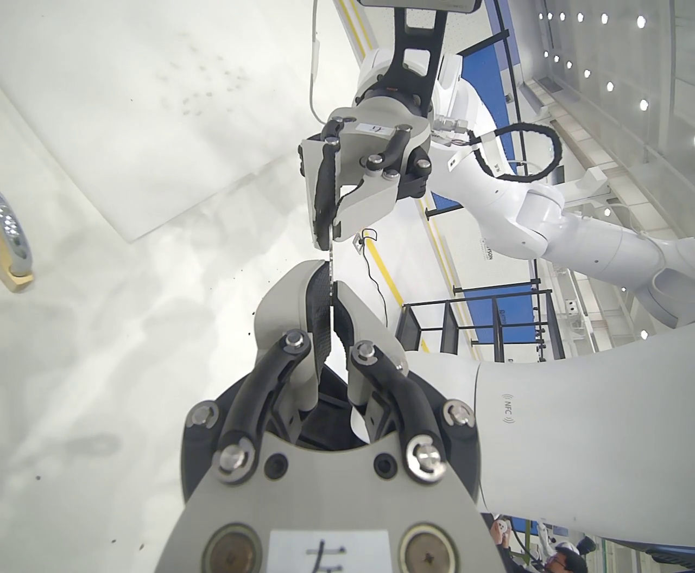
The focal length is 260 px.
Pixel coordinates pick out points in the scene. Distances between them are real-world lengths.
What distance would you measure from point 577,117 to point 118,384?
7.341m

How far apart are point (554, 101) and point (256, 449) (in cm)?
754.9

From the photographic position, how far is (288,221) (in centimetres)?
31.3

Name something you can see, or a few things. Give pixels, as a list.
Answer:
- thin silver key (330,256)

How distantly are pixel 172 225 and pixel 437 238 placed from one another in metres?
3.818

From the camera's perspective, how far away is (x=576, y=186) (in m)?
4.395

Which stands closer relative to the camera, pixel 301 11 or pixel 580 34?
pixel 301 11

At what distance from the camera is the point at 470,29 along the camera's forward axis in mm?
1921

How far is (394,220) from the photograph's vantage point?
8.246 feet

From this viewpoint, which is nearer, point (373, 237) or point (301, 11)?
point (301, 11)

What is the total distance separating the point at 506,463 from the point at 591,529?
4.45 inches

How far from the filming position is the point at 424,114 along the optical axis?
8.10 inches

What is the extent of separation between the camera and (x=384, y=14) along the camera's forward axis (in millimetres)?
1948

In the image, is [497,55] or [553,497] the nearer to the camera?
[553,497]

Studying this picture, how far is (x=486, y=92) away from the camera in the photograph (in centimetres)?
219.1

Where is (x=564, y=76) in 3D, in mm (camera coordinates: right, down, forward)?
(4601, -4272, 4755)

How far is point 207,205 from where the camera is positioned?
225mm

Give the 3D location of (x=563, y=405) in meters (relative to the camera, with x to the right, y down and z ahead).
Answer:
(0.279, 0.147, 0.303)
